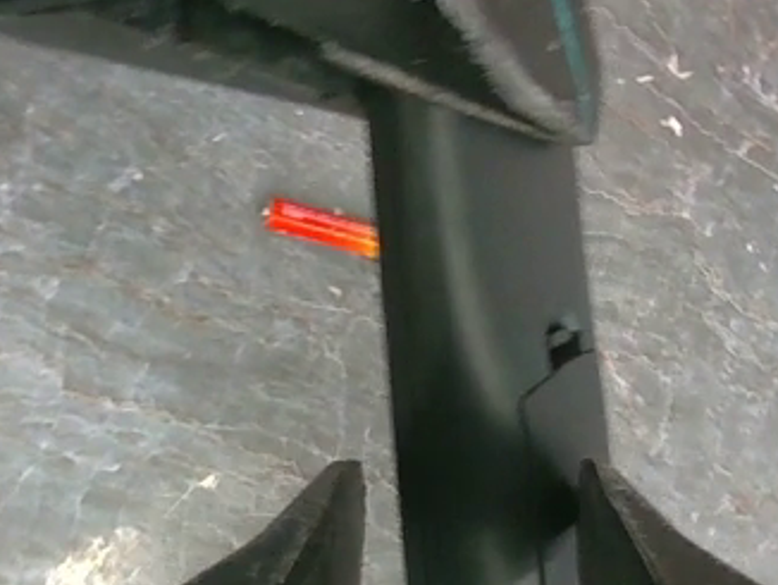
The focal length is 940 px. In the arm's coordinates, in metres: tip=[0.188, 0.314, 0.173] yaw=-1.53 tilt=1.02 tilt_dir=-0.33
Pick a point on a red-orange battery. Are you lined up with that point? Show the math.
Red-orange battery: at (297, 220)
Where the gripper would land if it went straight down: (466, 485)
Gap right in the image ≈ 0.025 m (measured parallel to the ground, though from here the point appears left of the landing spot)
Gap up in the image ≈ 0.071 m
Image right, in the arm's axes = (cos(yaw), sin(yaw)) = (cos(-1.53), sin(-1.53)) = (0.041, -0.999)
Image up, in the arm's axes = (-sin(yaw), cos(yaw)) = (0.999, 0.041)
Move = gap right * image right + gap up * image up = 0.025 * (0.041, -0.999) + 0.071 * (0.999, 0.041) = (0.072, -0.022) m
Target = tip + move = (0.188, 0.314) + (0.072, -0.022) = (0.260, 0.292) m
Distance to move = sqrt(0.072^2 + (-0.022)^2) = 0.075 m
Lined up (within 0.02 m)? 0.075 >= 0.02, so no
